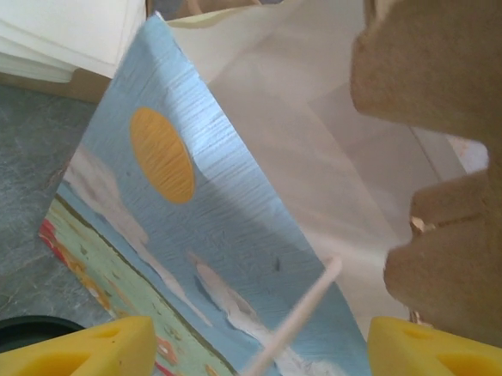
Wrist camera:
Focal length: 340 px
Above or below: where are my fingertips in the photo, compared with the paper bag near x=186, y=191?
Below.
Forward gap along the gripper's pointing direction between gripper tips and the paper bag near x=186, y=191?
2.9cm.
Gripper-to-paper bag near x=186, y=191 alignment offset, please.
2.4cm left, 3.0cm up.
